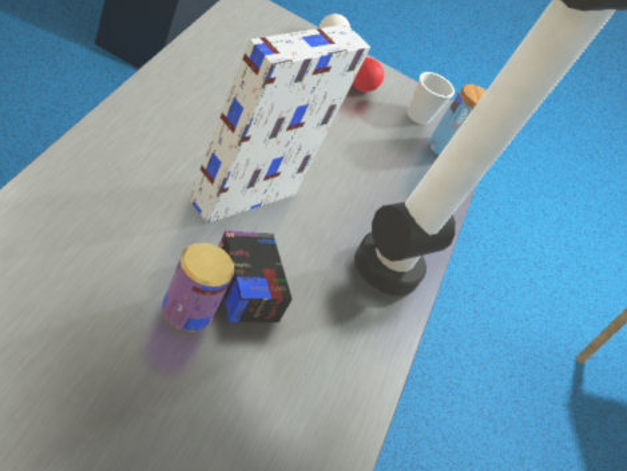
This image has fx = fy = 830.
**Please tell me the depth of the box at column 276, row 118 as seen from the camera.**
Approximately 119 centimeters.

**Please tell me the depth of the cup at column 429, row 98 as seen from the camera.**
Approximately 166 centimeters.

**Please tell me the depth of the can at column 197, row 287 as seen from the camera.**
Approximately 108 centimeters.

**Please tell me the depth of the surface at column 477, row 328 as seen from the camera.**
Approximately 230 centimeters.

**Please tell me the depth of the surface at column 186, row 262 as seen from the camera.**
Approximately 108 centimeters.

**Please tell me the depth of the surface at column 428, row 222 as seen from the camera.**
Approximately 125 centimeters.

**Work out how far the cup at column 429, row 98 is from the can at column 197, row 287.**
Approximately 78 centimeters.

